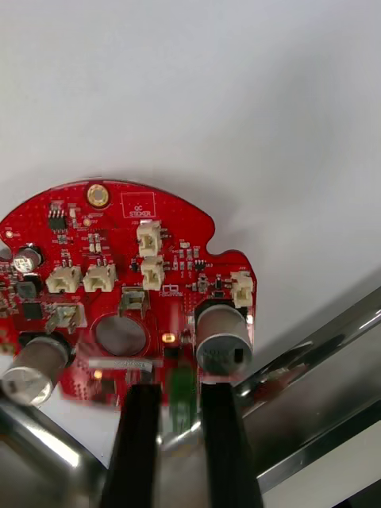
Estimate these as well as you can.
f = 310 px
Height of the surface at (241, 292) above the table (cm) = 2
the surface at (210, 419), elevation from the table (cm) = 4
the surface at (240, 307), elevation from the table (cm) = 2
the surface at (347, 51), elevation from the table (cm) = 0
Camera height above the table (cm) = 10
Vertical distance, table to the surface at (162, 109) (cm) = 0
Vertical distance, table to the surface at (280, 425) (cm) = 2
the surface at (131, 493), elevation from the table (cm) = 6
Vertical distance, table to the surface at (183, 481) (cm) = 2
